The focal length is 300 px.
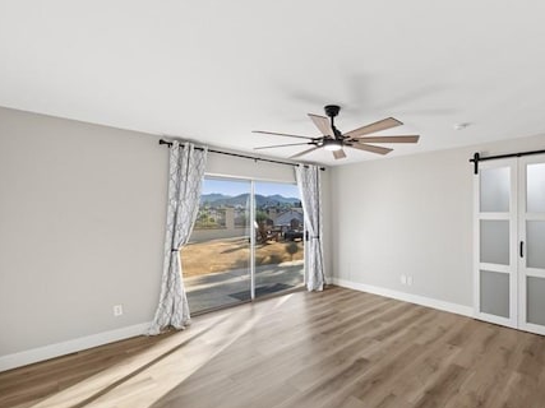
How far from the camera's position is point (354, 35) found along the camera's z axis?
5.68 feet

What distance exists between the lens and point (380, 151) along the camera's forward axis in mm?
3086

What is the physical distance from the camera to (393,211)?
505cm

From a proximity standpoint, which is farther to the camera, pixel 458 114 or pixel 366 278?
pixel 366 278

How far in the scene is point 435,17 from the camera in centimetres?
152

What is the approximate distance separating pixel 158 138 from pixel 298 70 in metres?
2.59

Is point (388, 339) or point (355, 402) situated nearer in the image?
point (355, 402)

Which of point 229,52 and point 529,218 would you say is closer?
point 229,52

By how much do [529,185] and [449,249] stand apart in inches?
54.0

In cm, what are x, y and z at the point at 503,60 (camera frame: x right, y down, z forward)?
(159, -98, 186)

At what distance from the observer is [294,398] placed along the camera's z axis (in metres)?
2.36

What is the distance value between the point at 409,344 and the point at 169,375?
2.55 metres

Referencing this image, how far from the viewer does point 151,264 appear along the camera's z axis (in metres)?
4.07

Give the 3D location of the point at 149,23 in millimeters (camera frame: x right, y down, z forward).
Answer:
(-645, -984, 1795)

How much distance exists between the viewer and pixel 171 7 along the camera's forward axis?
1.64 meters

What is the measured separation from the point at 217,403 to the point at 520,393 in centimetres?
252

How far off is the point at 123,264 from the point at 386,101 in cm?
352

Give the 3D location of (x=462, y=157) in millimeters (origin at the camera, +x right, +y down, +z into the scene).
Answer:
(2881, -695, 4116)

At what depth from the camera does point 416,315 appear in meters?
4.07

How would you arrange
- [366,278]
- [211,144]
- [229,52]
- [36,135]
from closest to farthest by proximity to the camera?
[229,52] → [36,135] → [211,144] → [366,278]

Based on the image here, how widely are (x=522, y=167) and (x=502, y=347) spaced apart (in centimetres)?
228

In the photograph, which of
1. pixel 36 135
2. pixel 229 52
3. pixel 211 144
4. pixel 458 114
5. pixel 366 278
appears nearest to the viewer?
pixel 229 52

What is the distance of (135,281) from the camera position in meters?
3.94
